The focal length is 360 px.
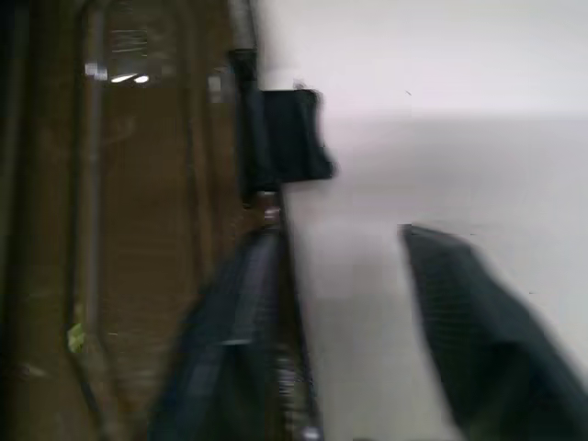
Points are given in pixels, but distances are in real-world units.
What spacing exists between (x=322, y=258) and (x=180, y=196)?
0.046 meters

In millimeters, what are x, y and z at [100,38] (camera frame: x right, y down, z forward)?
(-68, -65, 129)

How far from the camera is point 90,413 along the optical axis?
3.59 inches

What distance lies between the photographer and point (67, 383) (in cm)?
9.3

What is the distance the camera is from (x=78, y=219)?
0.104m

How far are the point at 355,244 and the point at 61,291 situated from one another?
83 mm

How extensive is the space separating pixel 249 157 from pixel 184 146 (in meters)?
0.022

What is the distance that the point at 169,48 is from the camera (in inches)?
5.08

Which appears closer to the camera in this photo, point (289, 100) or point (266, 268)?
point (266, 268)

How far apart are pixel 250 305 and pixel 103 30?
0.397ft

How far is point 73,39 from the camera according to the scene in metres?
0.127

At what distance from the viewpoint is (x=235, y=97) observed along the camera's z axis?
12.0cm

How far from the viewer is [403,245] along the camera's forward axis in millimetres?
101

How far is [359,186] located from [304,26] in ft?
0.228

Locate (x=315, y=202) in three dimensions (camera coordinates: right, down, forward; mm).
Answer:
(8, -5, 112)

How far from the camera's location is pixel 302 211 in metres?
0.111

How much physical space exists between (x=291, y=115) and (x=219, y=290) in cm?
7.0

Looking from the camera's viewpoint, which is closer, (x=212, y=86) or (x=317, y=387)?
(x=317, y=387)

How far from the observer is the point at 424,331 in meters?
0.079

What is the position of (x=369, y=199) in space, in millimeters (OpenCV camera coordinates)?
(25, -6, 114)
